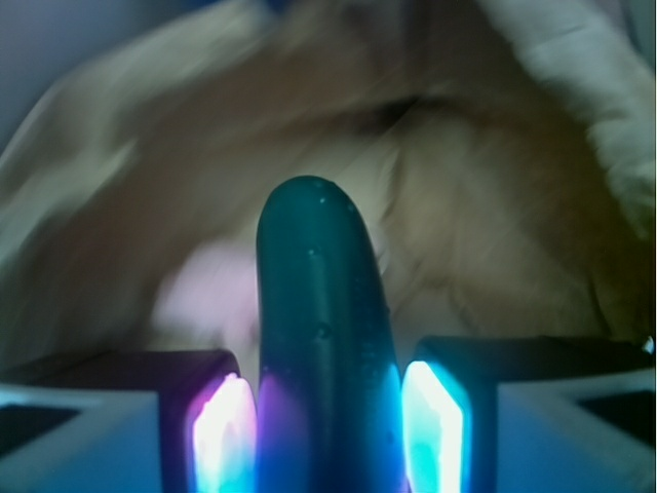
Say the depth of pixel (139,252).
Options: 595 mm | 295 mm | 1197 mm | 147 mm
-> 147 mm
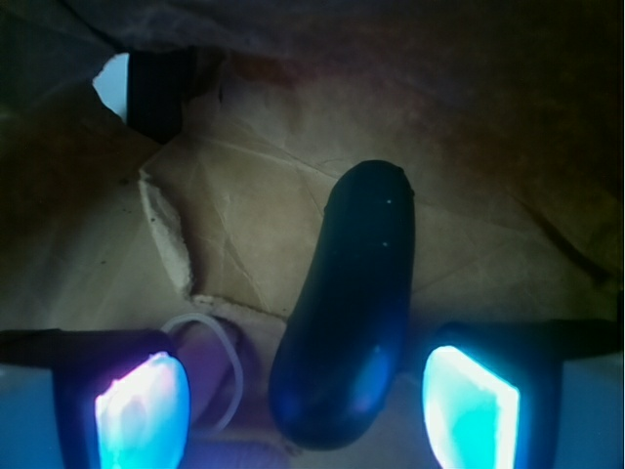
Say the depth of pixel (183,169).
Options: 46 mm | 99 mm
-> 99 mm
